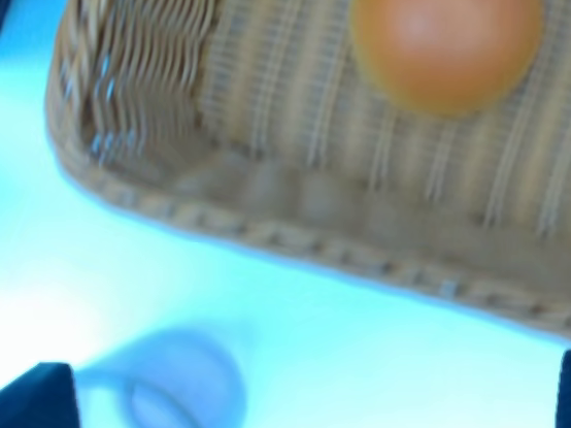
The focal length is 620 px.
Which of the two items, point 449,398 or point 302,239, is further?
point 449,398

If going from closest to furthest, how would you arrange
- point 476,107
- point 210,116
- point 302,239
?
point 302,239 < point 476,107 < point 210,116

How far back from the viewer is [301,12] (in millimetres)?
253

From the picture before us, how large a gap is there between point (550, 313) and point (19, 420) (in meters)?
0.159

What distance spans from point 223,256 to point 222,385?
0.181 ft

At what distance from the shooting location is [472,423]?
26.7cm

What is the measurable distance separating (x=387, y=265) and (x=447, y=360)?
92 millimetres

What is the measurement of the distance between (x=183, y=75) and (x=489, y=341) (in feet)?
0.555

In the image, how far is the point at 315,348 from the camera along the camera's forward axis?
269mm

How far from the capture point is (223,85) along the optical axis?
0.830 feet

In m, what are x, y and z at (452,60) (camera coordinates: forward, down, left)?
(0.204, -0.050, -0.055)

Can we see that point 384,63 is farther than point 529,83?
No

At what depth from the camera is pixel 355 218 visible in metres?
0.219

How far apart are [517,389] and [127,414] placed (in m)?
0.169

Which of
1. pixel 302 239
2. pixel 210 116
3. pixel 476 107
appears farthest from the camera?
pixel 210 116

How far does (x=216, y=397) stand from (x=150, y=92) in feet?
0.420

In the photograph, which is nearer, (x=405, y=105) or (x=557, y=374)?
(x=405, y=105)

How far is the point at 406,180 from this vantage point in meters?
0.248

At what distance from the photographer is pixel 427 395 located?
10.52 inches

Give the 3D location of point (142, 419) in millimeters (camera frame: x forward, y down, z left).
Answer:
(269, 89, 62)

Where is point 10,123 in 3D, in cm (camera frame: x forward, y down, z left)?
(27.3, -3.9, 11.8)

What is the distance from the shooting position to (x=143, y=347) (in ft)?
0.869

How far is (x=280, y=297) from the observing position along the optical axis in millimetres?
269
